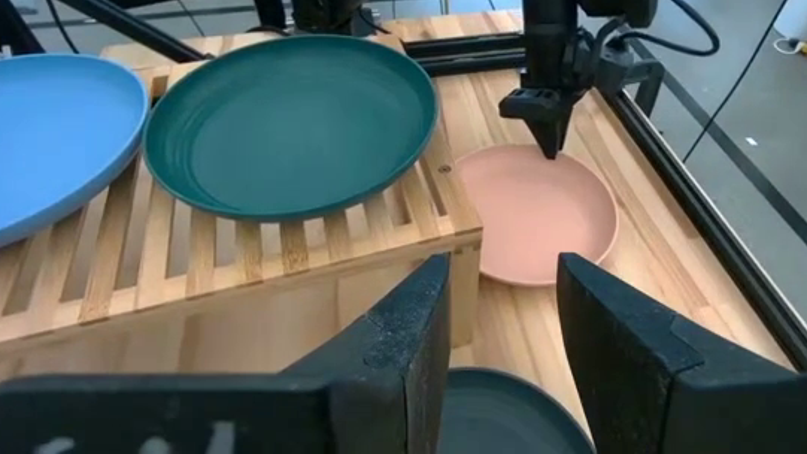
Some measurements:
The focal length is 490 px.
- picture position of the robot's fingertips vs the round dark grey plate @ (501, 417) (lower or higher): Higher
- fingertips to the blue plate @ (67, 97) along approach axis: 265 mm
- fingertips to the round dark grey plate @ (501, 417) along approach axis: 193 mm
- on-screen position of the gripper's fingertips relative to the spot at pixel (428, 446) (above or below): Above
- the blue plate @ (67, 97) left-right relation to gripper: Left
